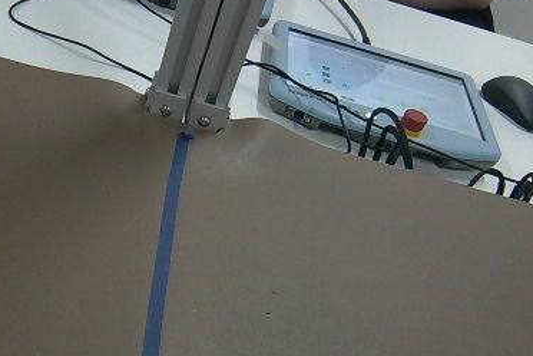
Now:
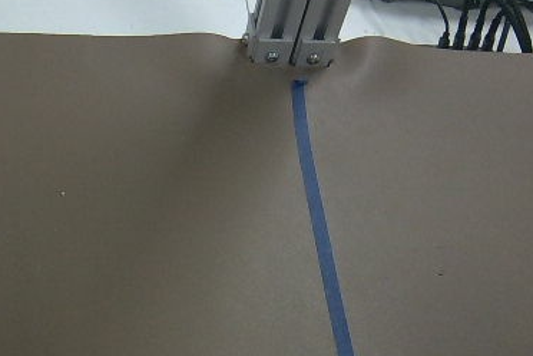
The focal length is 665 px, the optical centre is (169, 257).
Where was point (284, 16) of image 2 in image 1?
[180, 75]
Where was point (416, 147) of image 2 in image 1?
[278, 210]
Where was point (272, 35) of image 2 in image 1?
[168, 89]
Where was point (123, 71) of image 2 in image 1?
[28, 90]
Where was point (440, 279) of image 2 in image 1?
[266, 317]
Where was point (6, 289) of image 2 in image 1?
out of view
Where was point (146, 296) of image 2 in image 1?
out of view
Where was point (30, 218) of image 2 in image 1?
out of view
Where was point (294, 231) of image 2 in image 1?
[138, 246]
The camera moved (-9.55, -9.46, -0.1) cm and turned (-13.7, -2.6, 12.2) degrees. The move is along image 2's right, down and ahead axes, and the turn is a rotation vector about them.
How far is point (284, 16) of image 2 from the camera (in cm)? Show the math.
In image 1: (180, 75)
Lens distortion: small
Corrected for the turn = (180, 75) rotated by (13.7, 2.6, -12.2) degrees = (152, -112)
Shift in x = 152 - 284 = -132 px
Pixels from centre = 152 - 169 = -17 px
Depth = (focal length · move right - pixels from centre · move ahead) / shift = (665 · (-9.55) - (-17) · (-0.1)) / (-132) = (-6350.75 - 1.7) / (-132) = -6352.45 / (-132) = 48.1 cm
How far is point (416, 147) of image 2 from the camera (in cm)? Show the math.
In image 1: (278, 210)
Lens distortion: small
Corrected for the turn = (278, 210) rotated by (13.7, 2.6, -12.2) degrees = (285, 17)
Shift in x = 285 - 416 = -131 px
Pixels from centre = 285 - 169 = 116 px
Depth = (focal length · move right - pixels from centre · move ahead) / shift = (665 · (-9.55) - 116 · (-0.1)) / (-131) = (-6350.75 - (-11.6)) / (-131) = -6339.15 / (-131) = 48.4 cm
